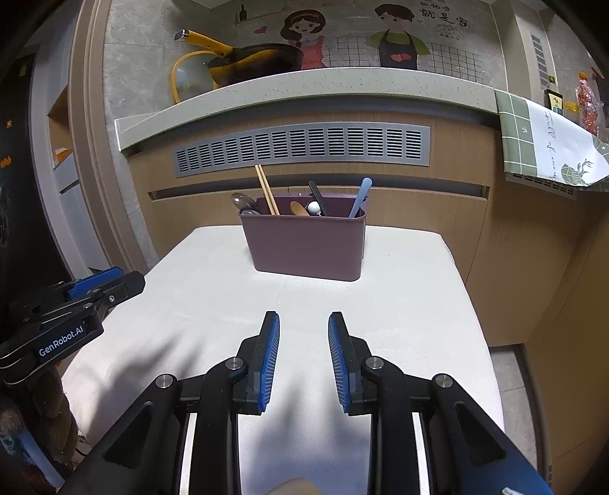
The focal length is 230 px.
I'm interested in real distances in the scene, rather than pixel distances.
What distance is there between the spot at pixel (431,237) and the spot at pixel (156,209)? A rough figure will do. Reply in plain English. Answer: roughly 0.73 m
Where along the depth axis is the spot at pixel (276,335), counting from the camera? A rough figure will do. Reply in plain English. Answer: The depth is 0.11 m.
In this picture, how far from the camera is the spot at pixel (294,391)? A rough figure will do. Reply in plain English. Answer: I'd say 0.21 m.
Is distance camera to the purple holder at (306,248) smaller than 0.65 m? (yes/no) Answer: yes
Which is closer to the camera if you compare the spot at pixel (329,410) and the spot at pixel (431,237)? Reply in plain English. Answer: Pretty sure it's the spot at pixel (329,410).
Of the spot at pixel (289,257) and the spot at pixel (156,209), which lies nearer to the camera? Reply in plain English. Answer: I'd say the spot at pixel (289,257).
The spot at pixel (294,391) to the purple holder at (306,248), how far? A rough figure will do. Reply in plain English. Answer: Looks like 0.19 m.
